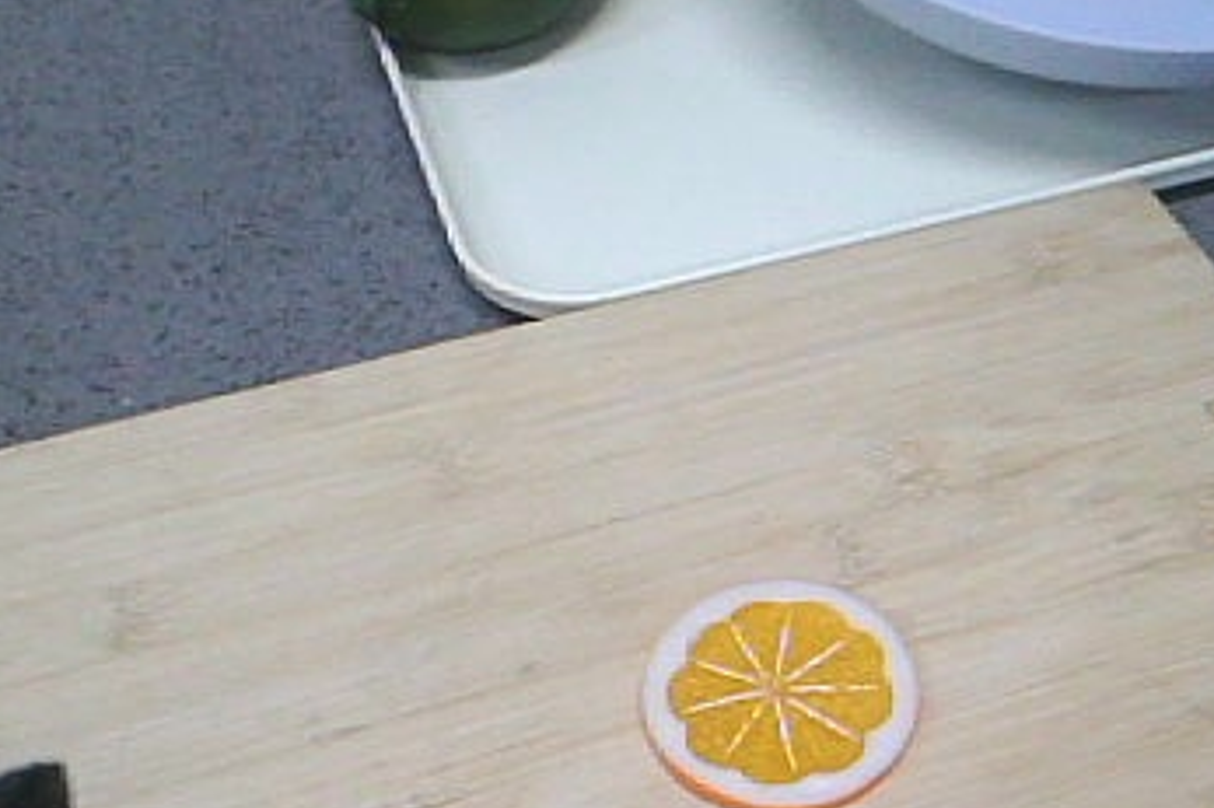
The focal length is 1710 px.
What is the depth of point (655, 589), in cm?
37.3
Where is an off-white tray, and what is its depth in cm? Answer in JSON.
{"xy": [732, 120], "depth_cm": 51.1}
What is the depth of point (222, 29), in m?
0.55
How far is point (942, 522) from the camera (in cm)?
38.7
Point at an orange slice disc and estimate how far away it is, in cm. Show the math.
Position in the image: (778, 687)
Edges: (645, 697), (918, 697)
Size in the image = 918 - 645 = 273 px
True size ≈ 5.6 cm
Depth = focal length × true size / size in the image = 1710 × 5.6 / 273 = 35.1 cm
